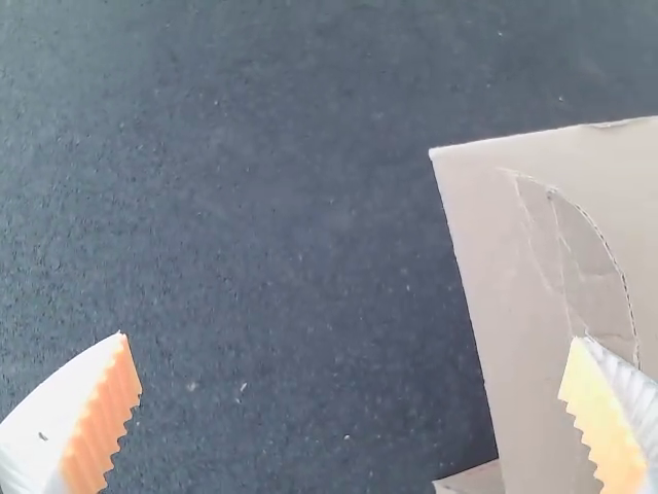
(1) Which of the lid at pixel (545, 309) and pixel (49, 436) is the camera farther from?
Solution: the lid at pixel (545, 309)
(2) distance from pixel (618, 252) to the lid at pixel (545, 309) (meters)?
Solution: 0.040 metres
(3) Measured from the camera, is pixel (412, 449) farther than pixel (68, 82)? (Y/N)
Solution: N
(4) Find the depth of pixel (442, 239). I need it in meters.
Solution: 0.300 metres
